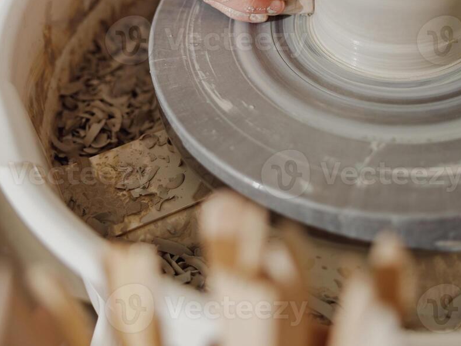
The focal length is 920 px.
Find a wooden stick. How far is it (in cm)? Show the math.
Location: (392, 274)
Edges: (383, 232), (404, 320)
Size in pixels = √((404 − 383)² + (320 − 232)²) = 90 px
Actual size ≈ 4.0 cm
Distance = focal length × actual size ÷ size in pixels = 920 × 4.0 ÷ 90 = 40.9 cm
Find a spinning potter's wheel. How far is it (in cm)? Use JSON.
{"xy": [432, 124], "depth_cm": 52.5}
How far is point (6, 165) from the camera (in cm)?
50.8
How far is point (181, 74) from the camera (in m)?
0.562
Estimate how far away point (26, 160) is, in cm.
51.4
